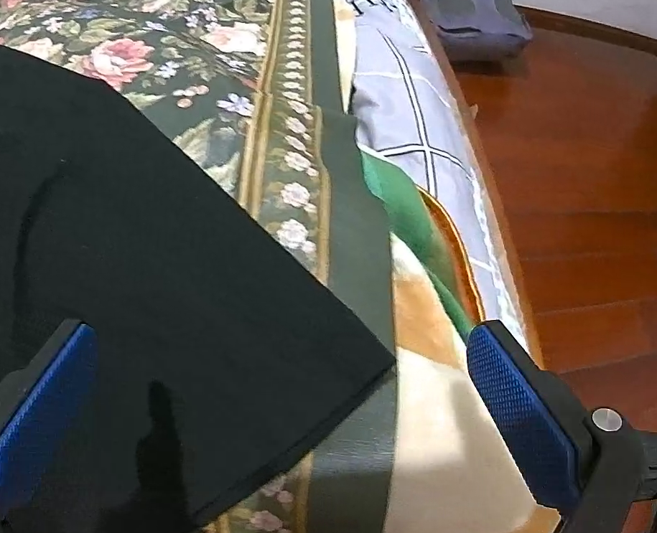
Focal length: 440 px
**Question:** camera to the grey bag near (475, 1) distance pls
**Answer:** ~1006 millimetres.

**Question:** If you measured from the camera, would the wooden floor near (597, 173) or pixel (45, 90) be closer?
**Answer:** Pixel (45, 90).

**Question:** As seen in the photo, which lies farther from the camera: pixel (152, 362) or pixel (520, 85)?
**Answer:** Pixel (520, 85).

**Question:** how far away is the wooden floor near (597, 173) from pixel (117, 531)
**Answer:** ~1252 millimetres.

